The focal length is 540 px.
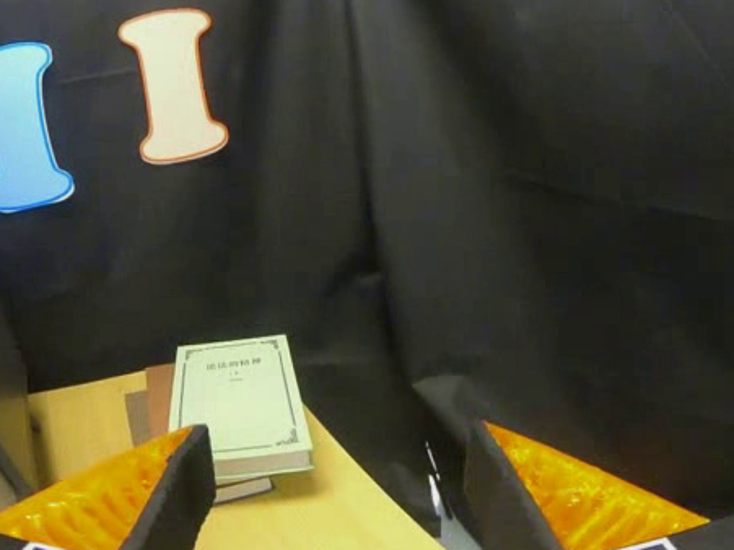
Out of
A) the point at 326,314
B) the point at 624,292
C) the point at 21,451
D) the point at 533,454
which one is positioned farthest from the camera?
the point at 326,314

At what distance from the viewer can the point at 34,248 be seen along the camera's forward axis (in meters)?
0.76

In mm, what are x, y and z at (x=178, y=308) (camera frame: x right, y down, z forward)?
(-359, 78, 945)

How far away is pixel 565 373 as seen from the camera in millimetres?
838

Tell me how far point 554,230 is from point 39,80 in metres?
0.88

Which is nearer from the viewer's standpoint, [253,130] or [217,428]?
[217,428]

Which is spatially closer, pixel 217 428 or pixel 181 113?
pixel 217 428

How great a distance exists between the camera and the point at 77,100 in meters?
0.73

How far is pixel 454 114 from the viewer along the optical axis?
78.7 cm

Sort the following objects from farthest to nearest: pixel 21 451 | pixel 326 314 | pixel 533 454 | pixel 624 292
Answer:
pixel 326 314
pixel 624 292
pixel 21 451
pixel 533 454

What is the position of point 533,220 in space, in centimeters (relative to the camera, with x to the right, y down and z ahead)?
(26.3, -9.3, 78.6)

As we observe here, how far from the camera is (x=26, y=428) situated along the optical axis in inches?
21.02

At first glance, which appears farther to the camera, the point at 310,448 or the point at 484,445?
the point at 310,448

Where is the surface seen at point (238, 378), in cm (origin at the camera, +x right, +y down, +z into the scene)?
(-17.1, 16.2, 67.6)

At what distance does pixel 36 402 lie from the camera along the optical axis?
0.75m

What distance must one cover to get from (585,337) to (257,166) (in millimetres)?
683

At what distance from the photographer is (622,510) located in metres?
0.10

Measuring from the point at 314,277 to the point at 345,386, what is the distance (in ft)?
0.91

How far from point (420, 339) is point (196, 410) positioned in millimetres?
458

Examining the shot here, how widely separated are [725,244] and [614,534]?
25.86 inches

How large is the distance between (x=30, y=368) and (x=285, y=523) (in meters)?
0.57

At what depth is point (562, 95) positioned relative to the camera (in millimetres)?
653

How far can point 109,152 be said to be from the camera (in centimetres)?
78.9
